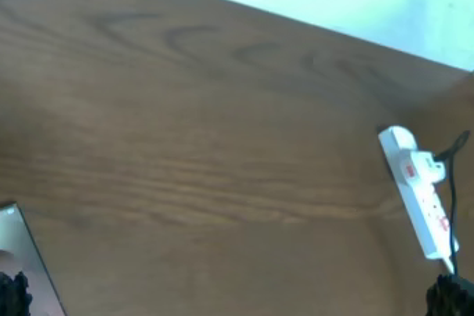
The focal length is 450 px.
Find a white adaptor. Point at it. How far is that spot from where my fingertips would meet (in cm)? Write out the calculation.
Where the fingertips would meet: at (224, 299), depth ≈ 9.5 cm
White adaptor: at (416, 169), depth ≈ 64.1 cm
Ahead = object depth − fingertip depth = 64.1 − 9.5 = 54.6 cm
Right of the fingertips ≈ 26.9 cm
Down from the fingertips ≈ 0.8 cm
Straight-line distance = √(ahead² + right² + down²) = √(54.6² + 26.9² + 0.8²) = 60.9 cm
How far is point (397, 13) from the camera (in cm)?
80.8
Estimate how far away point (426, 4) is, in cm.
80.5
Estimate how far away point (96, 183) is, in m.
0.432
